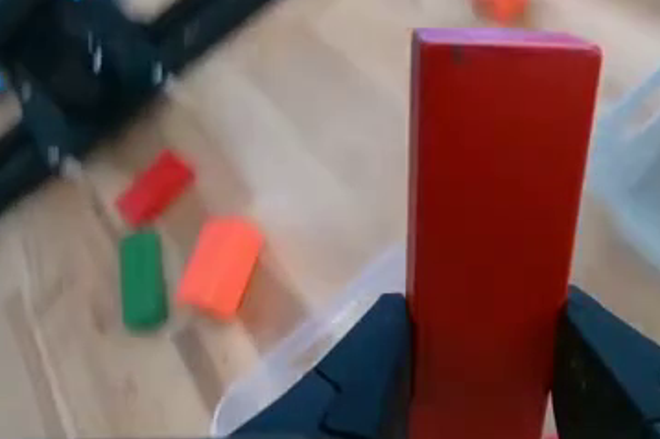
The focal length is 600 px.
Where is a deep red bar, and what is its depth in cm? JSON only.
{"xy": [498, 194], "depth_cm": 8.6}
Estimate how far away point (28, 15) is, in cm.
41.4
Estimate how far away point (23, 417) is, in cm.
39.3
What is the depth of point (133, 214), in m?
0.436
